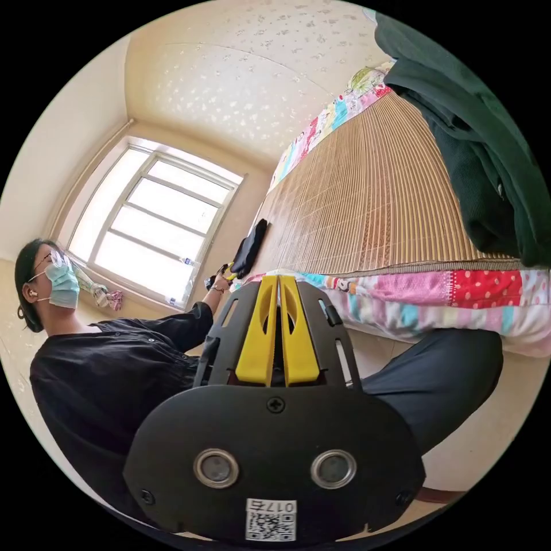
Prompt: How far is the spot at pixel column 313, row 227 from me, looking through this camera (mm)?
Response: 438 mm or so.

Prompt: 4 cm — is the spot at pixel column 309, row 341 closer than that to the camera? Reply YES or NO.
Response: NO

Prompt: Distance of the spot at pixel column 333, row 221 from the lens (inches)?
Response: 14 in from the camera.

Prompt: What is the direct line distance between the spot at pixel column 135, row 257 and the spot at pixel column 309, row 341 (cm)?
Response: Just about 209 cm.

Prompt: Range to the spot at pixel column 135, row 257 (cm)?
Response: The depth is 139 cm.

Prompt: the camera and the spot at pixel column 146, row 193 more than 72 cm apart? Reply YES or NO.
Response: YES

